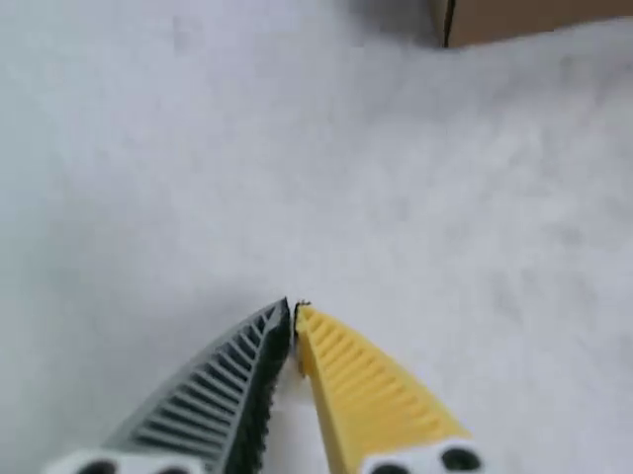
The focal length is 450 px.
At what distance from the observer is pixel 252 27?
7.38 inches

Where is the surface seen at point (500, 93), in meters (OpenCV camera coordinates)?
(0.066, -0.053, 0.162)

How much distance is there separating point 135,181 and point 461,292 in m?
0.127

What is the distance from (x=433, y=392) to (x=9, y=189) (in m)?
0.180

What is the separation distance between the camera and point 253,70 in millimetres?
181

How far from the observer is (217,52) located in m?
0.186

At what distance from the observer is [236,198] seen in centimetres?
16.5

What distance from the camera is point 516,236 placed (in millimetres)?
146

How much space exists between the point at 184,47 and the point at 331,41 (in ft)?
0.206

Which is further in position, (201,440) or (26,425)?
(26,425)

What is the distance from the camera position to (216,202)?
16.6 cm

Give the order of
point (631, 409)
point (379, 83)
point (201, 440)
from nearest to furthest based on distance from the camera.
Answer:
point (201, 440)
point (631, 409)
point (379, 83)

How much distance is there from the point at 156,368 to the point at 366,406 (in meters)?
0.089

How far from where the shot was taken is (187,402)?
3.54 inches

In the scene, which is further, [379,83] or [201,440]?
[379,83]

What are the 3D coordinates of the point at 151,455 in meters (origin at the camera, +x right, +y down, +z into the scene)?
(-0.027, 0.036, 0.074)

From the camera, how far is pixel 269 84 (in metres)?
0.178

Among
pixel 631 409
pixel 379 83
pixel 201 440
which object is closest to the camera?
pixel 201 440

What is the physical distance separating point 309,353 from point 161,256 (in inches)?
3.01

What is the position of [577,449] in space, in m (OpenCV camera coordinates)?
(0.074, 0.060, 0.127)

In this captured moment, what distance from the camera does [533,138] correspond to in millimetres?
155

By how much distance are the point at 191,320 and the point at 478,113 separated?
125 mm
